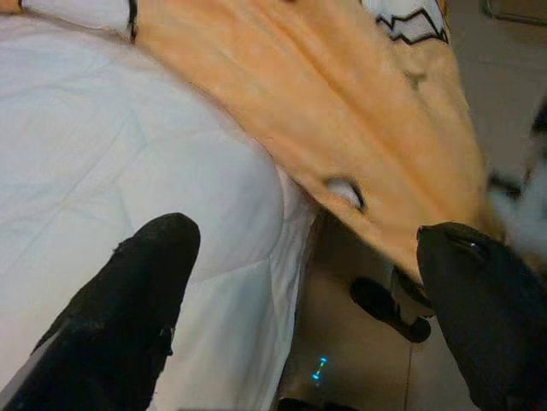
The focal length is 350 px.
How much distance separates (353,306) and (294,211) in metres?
0.600

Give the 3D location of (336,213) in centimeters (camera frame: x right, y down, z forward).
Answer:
(4.9, 0.5, 29.0)

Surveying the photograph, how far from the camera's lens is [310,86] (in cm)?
27.9

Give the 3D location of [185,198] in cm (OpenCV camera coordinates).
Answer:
(-6.6, -0.7, 24.5)

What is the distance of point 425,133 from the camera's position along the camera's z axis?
28.5 cm

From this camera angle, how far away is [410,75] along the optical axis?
32.4 centimetres

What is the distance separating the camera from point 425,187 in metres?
0.280

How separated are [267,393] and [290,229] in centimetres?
12.5

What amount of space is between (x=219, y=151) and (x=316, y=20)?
5.55 inches

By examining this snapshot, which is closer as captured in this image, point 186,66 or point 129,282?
point 129,282

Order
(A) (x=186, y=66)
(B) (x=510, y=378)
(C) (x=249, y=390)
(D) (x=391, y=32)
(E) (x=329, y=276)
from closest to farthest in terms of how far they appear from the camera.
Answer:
(B) (x=510, y=378), (C) (x=249, y=390), (A) (x=186, y=66), (D) (x=391, y=32), (E) (x=329, y=276)

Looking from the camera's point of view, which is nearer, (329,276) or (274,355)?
(274,355)

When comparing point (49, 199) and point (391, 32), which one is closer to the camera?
point (49, 199)

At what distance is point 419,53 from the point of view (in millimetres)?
341

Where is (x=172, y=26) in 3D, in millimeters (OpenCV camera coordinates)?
(-85, -145, 275)

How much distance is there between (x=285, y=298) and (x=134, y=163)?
15.5 cm

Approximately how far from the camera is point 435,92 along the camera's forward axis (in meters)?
0.320

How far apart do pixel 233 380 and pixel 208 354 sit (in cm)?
2.7

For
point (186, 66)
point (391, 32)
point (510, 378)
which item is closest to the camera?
point (510, 378)

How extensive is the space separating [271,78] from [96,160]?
0.148m

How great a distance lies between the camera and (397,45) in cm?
33.9

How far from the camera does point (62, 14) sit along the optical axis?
284 mm

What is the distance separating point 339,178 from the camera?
28.5cm
